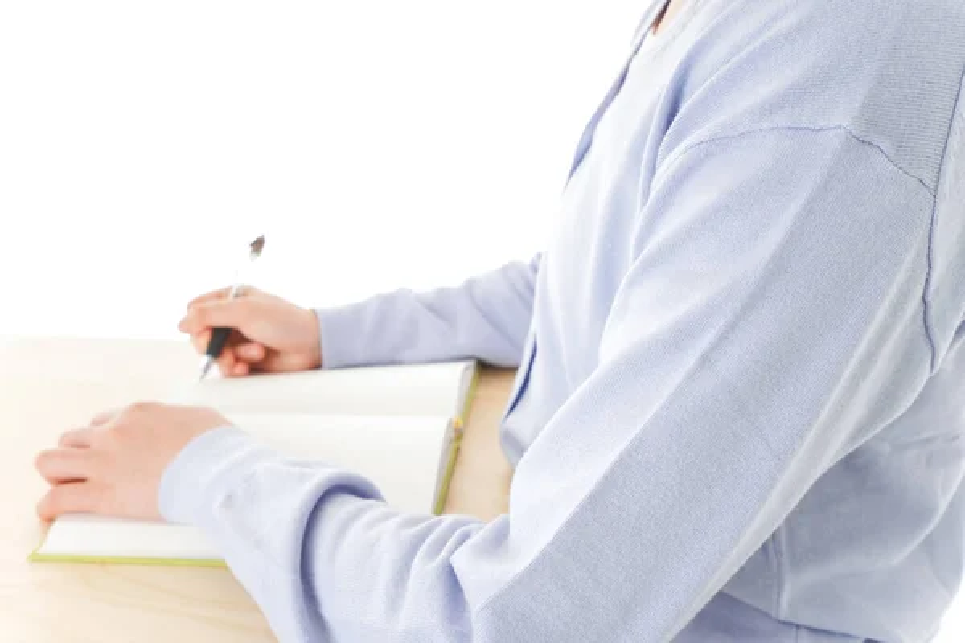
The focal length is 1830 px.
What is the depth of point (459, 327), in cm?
144.2
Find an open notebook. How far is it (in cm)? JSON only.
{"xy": [307, 426], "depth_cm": 127.5}
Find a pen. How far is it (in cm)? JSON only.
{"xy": [235, 291], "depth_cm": 144.7}
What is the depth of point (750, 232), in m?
0.943
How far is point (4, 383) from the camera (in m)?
1.387
